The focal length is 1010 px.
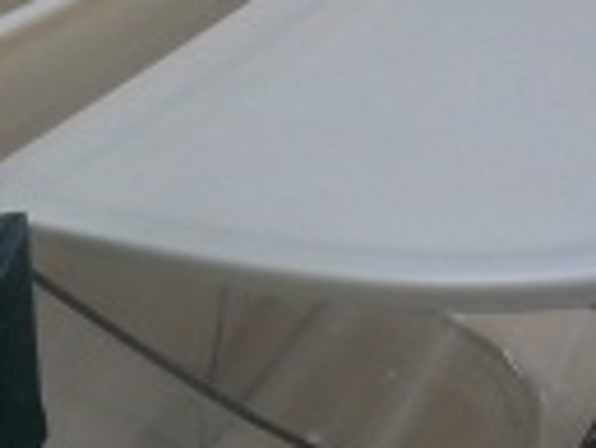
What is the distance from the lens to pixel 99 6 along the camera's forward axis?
130 millimetres

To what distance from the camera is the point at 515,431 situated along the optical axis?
0.877ft

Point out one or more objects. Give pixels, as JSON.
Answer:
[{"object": "flat cream lid", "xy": [561, 80]}]

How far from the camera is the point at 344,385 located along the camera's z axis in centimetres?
26.9

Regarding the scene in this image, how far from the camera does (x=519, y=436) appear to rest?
0.266 m

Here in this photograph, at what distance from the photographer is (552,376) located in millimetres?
285

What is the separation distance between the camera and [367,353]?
0.914 ft
